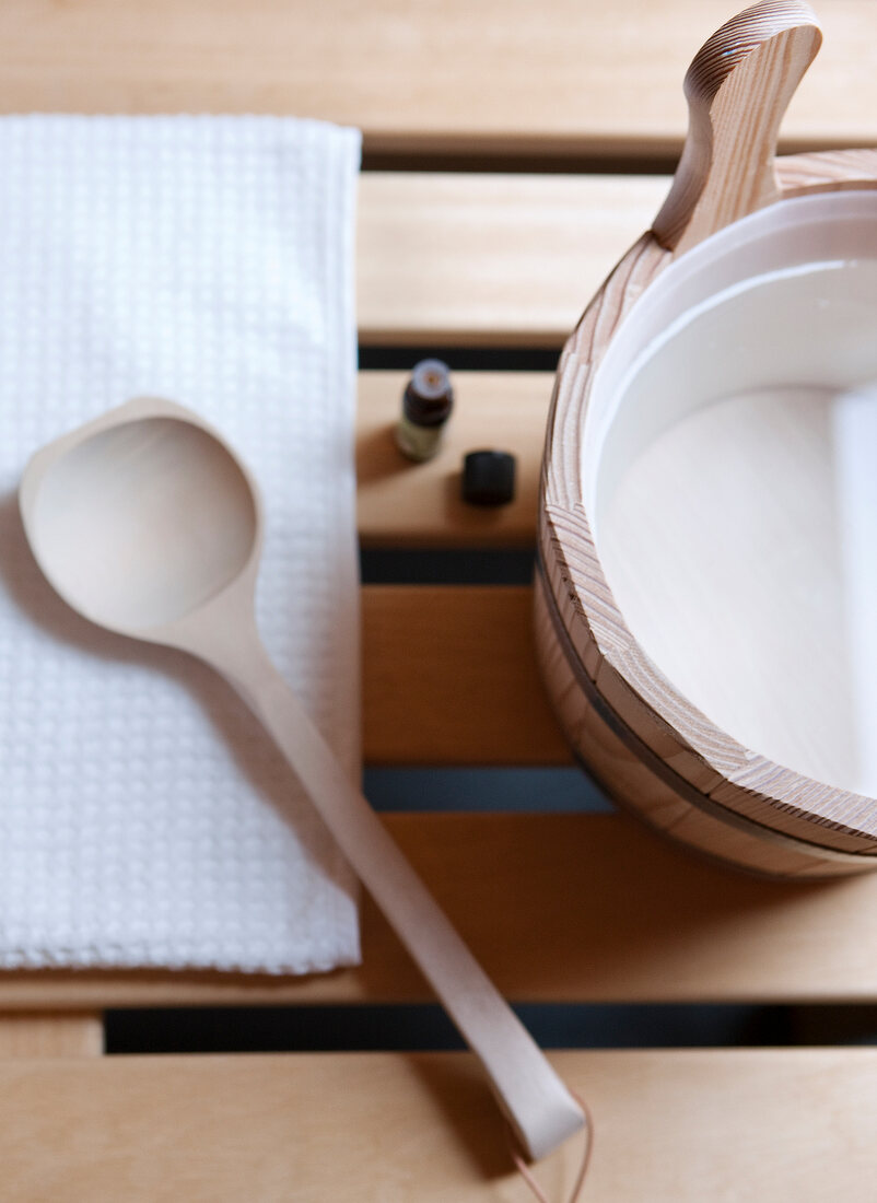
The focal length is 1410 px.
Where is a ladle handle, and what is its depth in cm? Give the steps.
Position in the image: (417, 918)
Opposite edges: (236, 640), (561, 1142)
Apparent size = sqrt((561 - 236)^2 + (1142 - 640)^2) = 598 px
True size ≈ 23.7 cm
Depth = focal length * true size / apparent size = 1410 * 23.7 / 598 = 55.9 cm
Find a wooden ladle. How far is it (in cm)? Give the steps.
Position in the image: (194, 597)
Opposite edges: (80, 429), (561, 1139)
Apparent size = sqrt((561 - 80)^2 + (1139 - 429)^2) = 858 px
True size ≈ 35.4 cm
Depth = focal length * true size / apparent size = 1410 * 35.4 / 858 = 58.2 cm
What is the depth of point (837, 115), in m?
0.660
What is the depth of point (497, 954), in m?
0.582
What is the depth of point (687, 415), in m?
0.597
